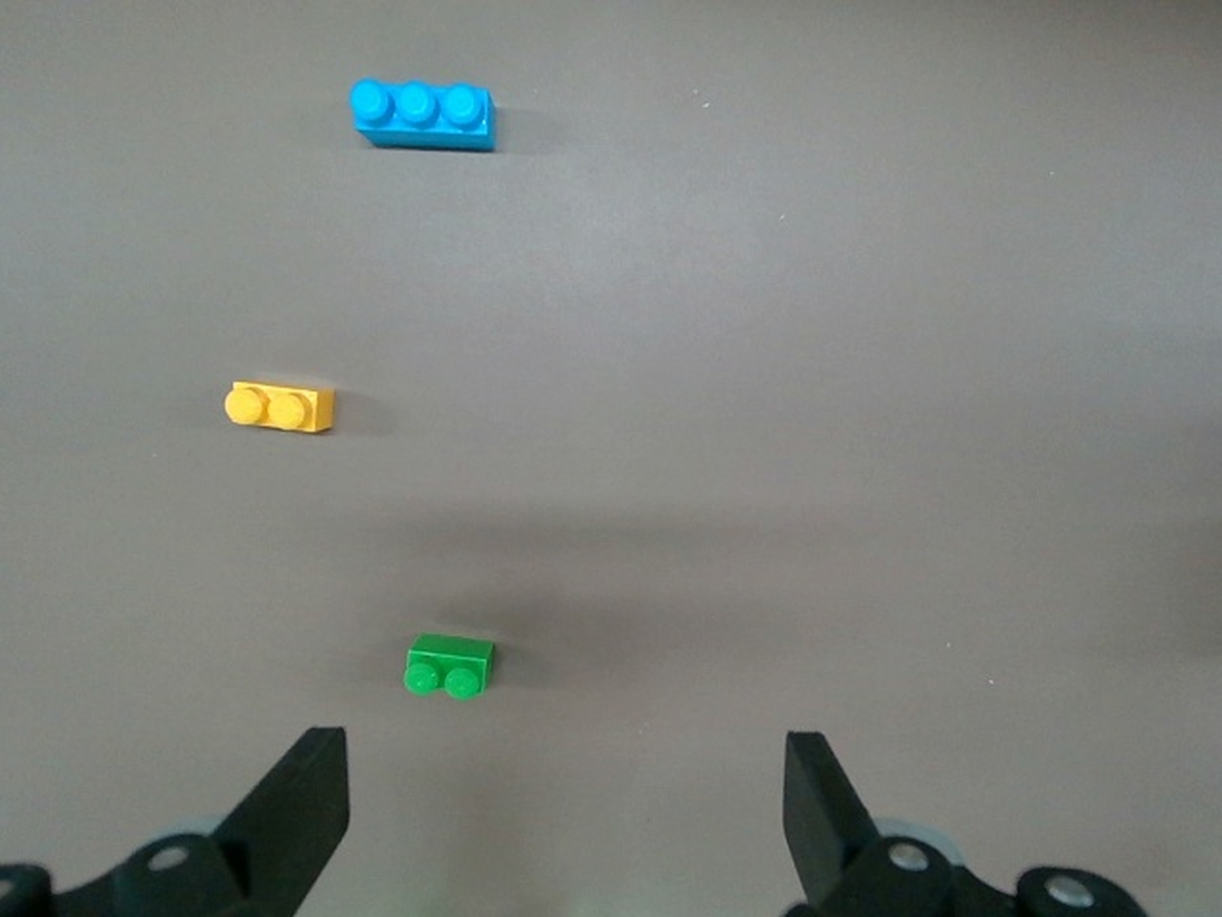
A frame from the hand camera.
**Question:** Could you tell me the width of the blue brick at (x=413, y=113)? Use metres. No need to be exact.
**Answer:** 0.04 m

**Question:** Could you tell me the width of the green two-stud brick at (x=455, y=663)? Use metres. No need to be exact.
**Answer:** 0.07 m

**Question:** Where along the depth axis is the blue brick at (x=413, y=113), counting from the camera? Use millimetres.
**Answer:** 512 mm

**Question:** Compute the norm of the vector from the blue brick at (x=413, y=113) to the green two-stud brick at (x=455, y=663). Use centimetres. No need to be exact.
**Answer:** 41 cm

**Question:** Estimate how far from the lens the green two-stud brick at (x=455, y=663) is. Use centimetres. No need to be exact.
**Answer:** 59 cm

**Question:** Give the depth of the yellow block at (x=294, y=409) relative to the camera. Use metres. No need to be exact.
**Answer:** 0.54 m

